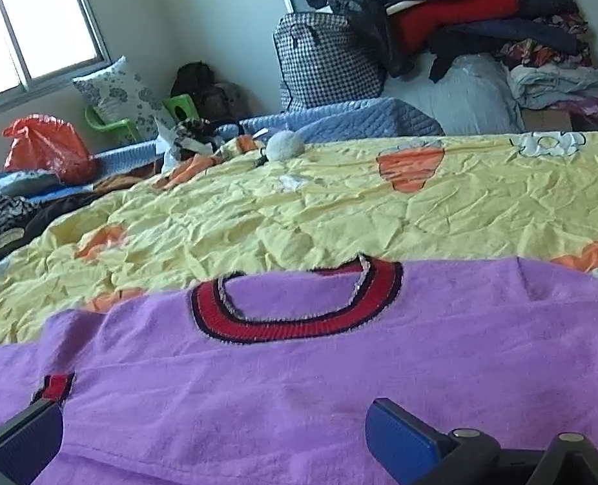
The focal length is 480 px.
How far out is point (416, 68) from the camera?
186.1cm

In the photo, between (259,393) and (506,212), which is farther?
(506,212)

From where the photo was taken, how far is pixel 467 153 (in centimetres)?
58.5

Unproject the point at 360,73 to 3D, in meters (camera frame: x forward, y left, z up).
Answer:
(1.859, -0.261, 0.676)

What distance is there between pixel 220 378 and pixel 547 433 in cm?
20.0

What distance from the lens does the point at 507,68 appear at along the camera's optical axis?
1725 mm

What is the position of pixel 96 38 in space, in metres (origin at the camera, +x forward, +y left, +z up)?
(2.449, 1.110, 1.215)

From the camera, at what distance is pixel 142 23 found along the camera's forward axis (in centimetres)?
273.8

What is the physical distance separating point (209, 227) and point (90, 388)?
27.7 centimetres

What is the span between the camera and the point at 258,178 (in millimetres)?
719

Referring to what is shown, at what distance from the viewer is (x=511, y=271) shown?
0.318 m

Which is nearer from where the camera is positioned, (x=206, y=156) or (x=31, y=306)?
(x=31, y=306)

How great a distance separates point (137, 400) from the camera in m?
0.296

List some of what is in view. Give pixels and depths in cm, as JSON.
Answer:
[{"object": "small purple sweater", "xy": [350, 375], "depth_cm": 27.4}, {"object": "yellow bed sheet", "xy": [479, 207], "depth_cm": 44.4}, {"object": "orange bag", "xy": [43, 146], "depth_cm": 143.4}]

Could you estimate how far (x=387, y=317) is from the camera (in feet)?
1.052

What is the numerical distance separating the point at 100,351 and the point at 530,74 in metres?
1.823

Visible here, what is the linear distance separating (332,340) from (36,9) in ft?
8.817

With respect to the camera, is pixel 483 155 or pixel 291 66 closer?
pixel 483 155
